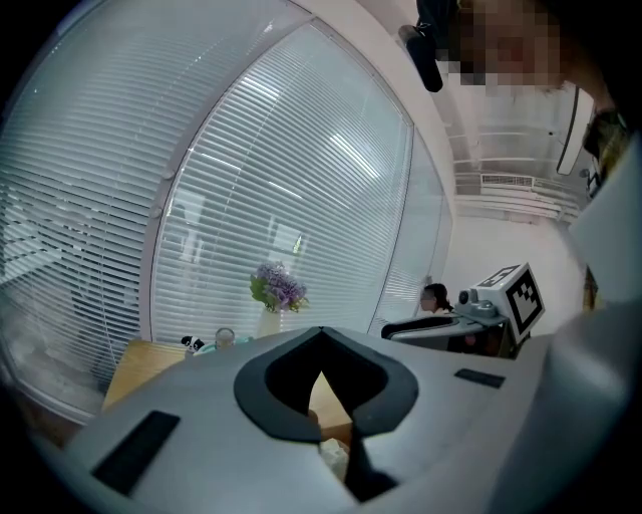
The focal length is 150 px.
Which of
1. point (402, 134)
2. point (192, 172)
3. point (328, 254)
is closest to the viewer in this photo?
point (192, 172)

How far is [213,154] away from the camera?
1.006ft

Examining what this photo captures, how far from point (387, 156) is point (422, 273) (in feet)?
3.645

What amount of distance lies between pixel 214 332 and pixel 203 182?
17.22 inches

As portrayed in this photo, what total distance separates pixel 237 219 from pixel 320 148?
0.388 m

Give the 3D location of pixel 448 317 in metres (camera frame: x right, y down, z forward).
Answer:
(0.171, 0.084, 0.158)

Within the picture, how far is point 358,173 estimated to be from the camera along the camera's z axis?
616mm

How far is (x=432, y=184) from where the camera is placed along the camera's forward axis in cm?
118.0

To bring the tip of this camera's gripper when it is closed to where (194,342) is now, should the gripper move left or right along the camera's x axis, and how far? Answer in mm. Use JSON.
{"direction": "left", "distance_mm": 232}

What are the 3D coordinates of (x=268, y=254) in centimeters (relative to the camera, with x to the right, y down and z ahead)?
(-16.2, -0.1, 45.5)

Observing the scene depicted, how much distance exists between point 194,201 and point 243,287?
27.7 centimetres

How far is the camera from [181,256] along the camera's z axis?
309mm

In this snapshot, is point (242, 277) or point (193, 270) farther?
point (242, 277)

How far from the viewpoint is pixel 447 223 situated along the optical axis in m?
1.725

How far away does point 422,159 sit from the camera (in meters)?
0.994

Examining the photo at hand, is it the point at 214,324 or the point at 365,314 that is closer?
the point at 214,324

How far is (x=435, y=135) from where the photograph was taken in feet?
3.837

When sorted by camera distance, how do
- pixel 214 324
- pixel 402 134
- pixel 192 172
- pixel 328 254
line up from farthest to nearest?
pixel 402 134 → pixel 328 254 → pixel 214 324 → pixel 192 172

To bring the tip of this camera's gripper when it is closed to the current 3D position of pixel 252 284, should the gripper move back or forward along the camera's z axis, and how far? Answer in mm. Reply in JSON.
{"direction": "forward", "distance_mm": 232}

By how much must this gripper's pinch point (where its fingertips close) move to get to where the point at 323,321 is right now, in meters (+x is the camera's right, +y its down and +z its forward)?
(0.005, 0.243, 0.527)

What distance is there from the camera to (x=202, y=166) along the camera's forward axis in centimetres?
29.8

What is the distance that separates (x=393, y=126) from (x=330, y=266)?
3.122ft

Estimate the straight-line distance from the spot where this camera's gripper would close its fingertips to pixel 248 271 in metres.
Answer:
0.386

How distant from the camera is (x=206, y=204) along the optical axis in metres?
0.327

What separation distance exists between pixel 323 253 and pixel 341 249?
93mm

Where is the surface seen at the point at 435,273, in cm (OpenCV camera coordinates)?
(145.6, 23.6, 163.9)

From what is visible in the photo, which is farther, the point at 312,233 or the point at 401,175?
the point at 401,175
